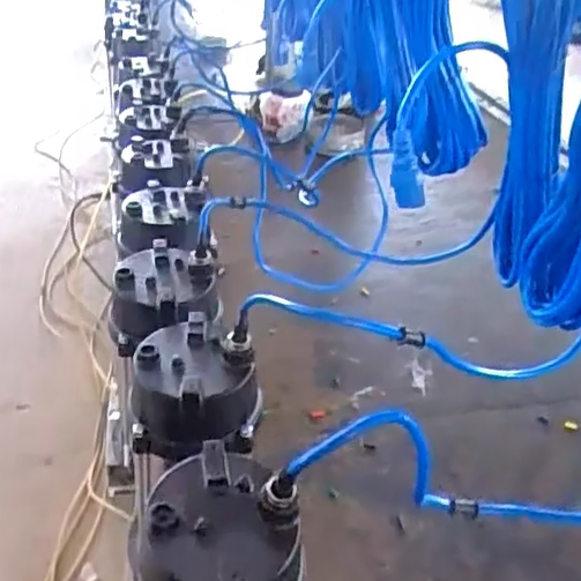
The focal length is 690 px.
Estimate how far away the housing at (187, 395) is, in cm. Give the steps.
Edge pixels: (195, 312), (195, 453)
Real size ≈ 13.1 cm
Size in the image = 453 - 312 = 141 px
Depth = focal length × real size / size in the image = 690 × 13.1 / 141 = 64.1 cm
